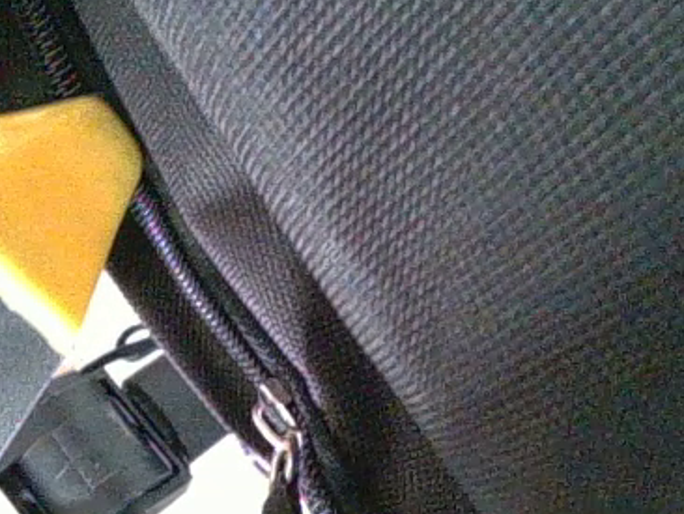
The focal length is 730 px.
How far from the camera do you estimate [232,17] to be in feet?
0.241

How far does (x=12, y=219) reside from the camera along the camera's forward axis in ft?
0.349

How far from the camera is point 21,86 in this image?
0.400 feet

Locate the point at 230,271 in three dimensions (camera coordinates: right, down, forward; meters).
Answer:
(-0.018, 0.002, 0.116)

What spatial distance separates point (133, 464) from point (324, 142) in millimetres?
316

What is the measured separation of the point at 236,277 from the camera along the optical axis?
115 millimetres

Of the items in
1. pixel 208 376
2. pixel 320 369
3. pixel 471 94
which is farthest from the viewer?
pixel 208 376

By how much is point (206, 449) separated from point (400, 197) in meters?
0.347

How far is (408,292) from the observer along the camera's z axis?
7.2 centimetres

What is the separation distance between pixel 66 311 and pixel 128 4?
4.8cm

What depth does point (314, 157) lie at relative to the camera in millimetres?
73

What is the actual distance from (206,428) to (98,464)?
69 millimetres

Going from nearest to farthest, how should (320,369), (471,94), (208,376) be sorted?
(471,94)
(320,369)
(208,376)

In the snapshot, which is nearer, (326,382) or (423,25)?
(423,25)

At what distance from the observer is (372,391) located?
3.93 inches

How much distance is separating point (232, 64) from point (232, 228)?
0.038 metres

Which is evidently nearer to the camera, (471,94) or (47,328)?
(471,94)

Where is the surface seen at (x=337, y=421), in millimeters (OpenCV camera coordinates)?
(-1, 24, 107)

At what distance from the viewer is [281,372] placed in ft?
0.372

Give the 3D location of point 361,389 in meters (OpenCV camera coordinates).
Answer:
(0.003, 0.019, 0.102)

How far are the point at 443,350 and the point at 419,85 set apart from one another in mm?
25

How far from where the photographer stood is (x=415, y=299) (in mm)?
71

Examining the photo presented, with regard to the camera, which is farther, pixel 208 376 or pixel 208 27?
pixel 208 376
